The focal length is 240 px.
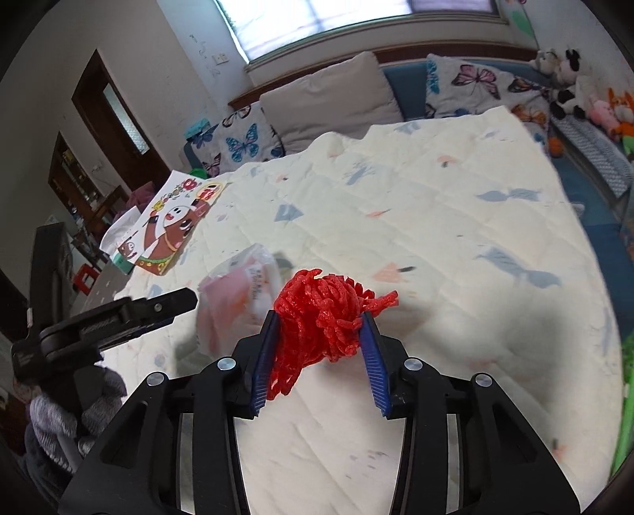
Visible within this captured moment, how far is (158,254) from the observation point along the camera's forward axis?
419 millimetres

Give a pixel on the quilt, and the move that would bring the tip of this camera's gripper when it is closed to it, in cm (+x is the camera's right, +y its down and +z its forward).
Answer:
[455,221], offset (14.3, -7.2, 9.8)

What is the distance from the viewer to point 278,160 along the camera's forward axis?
0.50 metres

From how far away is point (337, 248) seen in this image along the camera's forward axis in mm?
265

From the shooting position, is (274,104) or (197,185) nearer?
(197,185)

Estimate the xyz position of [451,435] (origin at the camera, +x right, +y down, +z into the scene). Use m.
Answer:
(0.090, 0.122, 0.114)

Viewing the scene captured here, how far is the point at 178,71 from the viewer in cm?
105.3

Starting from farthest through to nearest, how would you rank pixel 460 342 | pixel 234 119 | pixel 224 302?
1. pixel 234 119
2. pixel 224 302
3. pixel 460 342

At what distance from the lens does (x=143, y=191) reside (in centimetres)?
120.2

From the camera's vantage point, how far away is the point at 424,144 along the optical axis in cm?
33.1

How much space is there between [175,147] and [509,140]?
79.26 inches

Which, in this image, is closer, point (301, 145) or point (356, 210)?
point (356, 210)

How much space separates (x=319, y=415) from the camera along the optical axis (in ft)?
0.52

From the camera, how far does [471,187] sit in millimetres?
248

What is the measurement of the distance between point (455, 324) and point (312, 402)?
12.8cm

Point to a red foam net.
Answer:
(323,317)

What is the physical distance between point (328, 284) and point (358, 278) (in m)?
0.10

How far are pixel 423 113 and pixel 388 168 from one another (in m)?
0.84

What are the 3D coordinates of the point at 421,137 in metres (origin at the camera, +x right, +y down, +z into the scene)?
(0.168, -0.194, 0.343)
